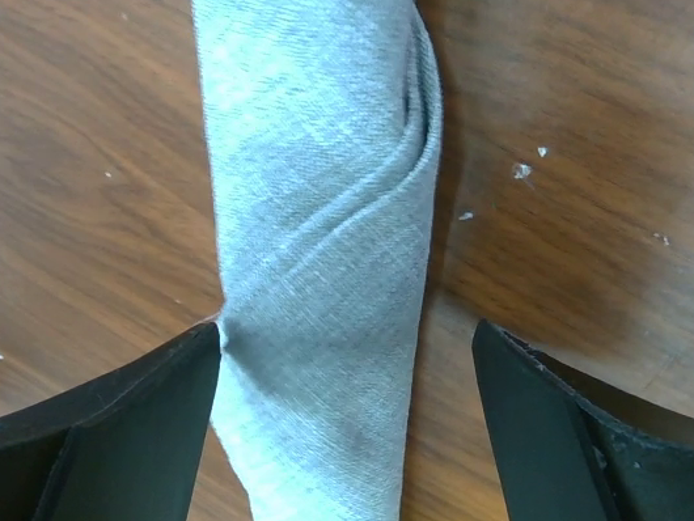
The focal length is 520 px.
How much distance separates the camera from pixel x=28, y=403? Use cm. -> 29.9 centimeters
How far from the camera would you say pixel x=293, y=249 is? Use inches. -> 5.3 inches
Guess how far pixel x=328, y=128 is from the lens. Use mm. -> 122 millimeters
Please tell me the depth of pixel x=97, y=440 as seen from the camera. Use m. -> 0.078 meters
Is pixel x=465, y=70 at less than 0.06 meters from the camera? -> no
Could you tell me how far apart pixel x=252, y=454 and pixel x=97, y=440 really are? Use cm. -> 9.4 centimeters
